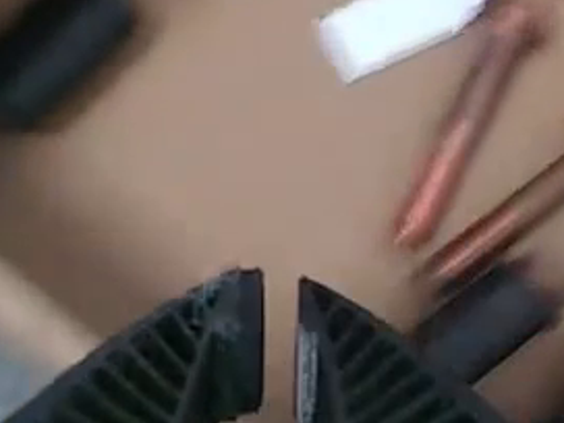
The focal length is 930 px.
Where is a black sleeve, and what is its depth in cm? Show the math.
Pixel: (50, 46)
Endpoints: (17, 14), (83, 85)
Size in the image = √((83 - 17)² + (85 - 14)²) = 97 px
Physical size ≈ 2.0 cm
Distance = focal length × physical size / size in the image = 930 × 2.0 / 97 = 19.2 cm
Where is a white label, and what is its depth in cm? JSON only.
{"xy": [407, 13], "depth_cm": 24.2}
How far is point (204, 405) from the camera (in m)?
0.108
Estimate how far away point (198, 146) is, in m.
0.215
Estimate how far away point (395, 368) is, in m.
0.109
